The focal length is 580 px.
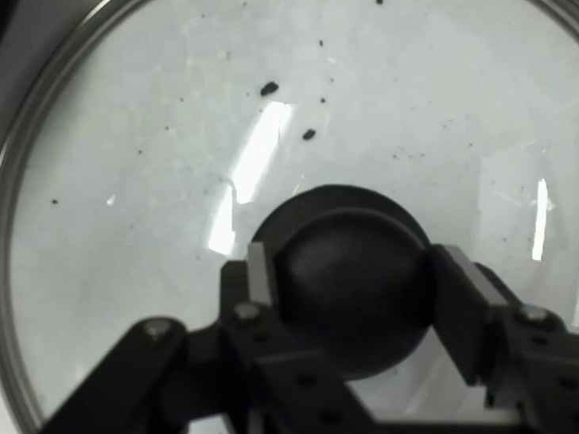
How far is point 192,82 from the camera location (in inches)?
8.54

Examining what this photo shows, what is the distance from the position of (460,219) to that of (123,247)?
0.415ft

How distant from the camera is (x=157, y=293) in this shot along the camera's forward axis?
0.719 feet

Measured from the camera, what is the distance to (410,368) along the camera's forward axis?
222 millimetres

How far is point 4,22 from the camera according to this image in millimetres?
214

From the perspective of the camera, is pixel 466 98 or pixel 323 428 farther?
pixel 466 98

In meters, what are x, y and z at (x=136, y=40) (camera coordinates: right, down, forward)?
(-0.058, -0.067, 0.216)

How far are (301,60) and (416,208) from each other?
7.0 cm

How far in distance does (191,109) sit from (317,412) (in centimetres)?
15.1

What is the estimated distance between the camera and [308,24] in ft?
0.714

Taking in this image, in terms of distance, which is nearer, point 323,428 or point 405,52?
point 323,428

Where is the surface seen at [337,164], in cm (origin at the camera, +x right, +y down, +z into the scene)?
(1.8, -1.9, 22.0)

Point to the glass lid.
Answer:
(129, 168)

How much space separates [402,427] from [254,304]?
0.141ft

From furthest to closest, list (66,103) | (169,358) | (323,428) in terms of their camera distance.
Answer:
(66,103)
(169,358)
(323,428)

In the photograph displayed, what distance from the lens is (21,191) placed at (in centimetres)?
21.6

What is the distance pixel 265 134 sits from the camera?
0.218 m

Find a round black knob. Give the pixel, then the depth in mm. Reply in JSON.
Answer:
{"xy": [348, 264], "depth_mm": 165}

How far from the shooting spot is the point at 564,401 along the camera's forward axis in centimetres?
9.7
